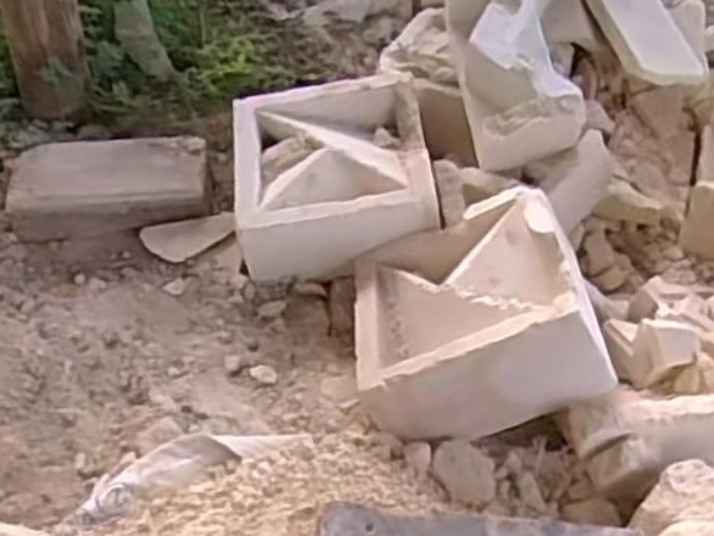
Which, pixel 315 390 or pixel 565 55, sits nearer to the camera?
pixel 315 390

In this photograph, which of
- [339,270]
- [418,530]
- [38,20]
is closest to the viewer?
[418,530]

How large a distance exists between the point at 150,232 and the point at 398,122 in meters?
0.294

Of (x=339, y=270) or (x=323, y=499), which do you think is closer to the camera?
(x=323, y=499)

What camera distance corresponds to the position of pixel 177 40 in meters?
1.175

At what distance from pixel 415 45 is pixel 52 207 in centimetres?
44.8

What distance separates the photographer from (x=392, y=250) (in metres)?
0.896

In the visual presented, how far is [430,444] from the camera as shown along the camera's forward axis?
79.4cm

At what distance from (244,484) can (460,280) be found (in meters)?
0.264

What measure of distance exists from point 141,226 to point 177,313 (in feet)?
0.401

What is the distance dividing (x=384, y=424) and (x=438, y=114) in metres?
0.391

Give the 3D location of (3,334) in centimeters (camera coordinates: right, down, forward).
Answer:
(-35.3, 6.6, 91.7)

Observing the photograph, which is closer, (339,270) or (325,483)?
(325,483)

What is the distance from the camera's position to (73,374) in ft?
2.883

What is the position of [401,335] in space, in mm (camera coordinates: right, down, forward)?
(42, 64, 860)

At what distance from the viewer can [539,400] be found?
783 mm

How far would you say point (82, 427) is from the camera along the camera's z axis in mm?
835

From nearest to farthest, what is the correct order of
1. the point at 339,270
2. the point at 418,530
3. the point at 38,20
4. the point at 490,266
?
the point at 418,530, the point at 490,266, the point at 339,270, the point at 38,20

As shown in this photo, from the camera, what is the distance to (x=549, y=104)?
886 millimetres

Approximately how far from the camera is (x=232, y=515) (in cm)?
71.2

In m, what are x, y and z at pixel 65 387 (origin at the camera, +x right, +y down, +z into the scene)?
(-0.276, 0.113, 0.868)

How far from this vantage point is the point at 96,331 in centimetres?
91.9

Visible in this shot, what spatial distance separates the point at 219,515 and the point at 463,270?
1.016ft
